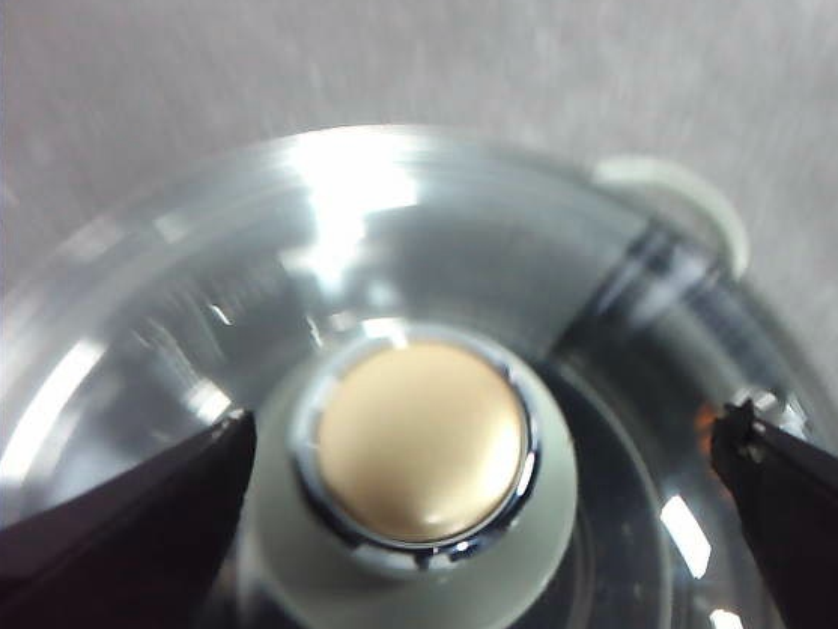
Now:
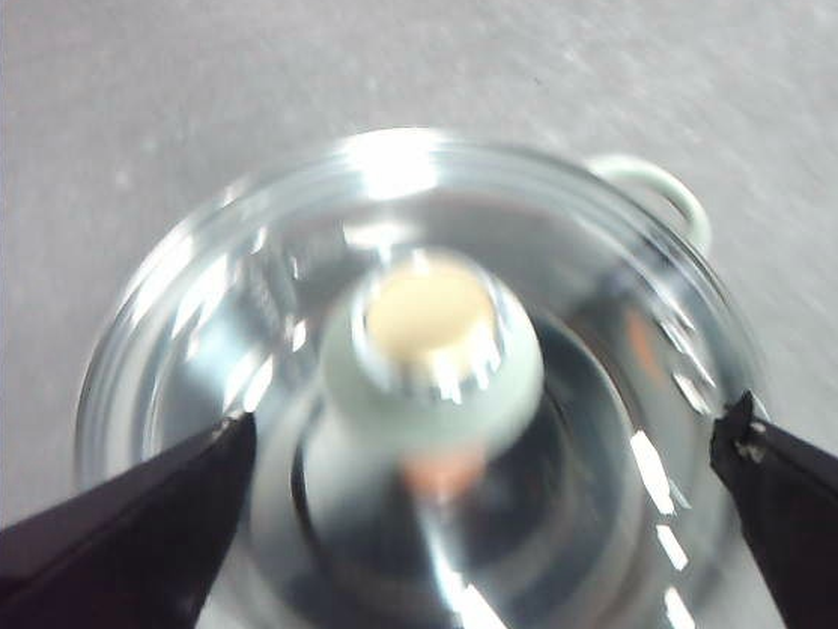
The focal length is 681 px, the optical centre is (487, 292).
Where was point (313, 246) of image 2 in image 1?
[241, 284]
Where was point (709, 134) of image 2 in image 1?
[700, 129]
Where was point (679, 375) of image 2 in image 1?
hidden
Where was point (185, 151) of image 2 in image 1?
[88, 155]
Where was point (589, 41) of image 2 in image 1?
[561, 25]
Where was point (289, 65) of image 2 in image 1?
[215, 52]
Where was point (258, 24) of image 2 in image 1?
[176, 5]
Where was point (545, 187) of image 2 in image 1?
[543, 197]
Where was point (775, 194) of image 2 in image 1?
[778, 196]
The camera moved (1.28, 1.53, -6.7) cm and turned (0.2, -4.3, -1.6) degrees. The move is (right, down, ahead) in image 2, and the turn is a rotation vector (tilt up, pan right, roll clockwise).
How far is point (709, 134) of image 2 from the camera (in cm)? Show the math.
Match in image 1: (700, 129)
Lens distortion: small
Corrected for the turn = (700, 129) rotated by (-0.2, 4.3, 1.6) degrees = (762, 134)
Disparity in x = 762 - 709 = 53 px
Pixels from centre = 762 - 487 = 275 px
Depth = (focal length × move right - pixels from centre × move ahead) / disparity = (681 × 1.28 - 275 × (-6.7)) / 53 = (871.68 - (-1842.5)) / 53 = 2714.18 / 53 = 51.2 cm
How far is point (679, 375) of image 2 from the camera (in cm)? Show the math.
Match in image 1: hidden, so can't triangulate
Depth ≈ 28.0 cm
